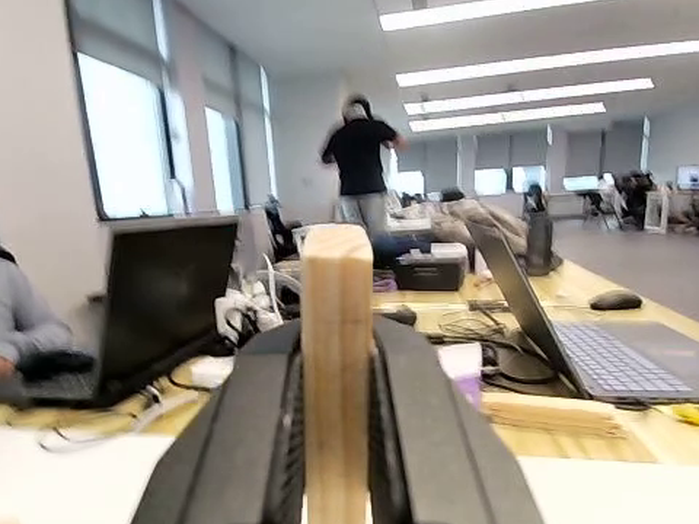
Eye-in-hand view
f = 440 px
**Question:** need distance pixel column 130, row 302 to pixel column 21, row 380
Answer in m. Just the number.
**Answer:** 0.246

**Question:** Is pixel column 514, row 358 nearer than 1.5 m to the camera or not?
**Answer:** Yes

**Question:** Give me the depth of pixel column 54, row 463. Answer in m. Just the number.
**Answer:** 0.444

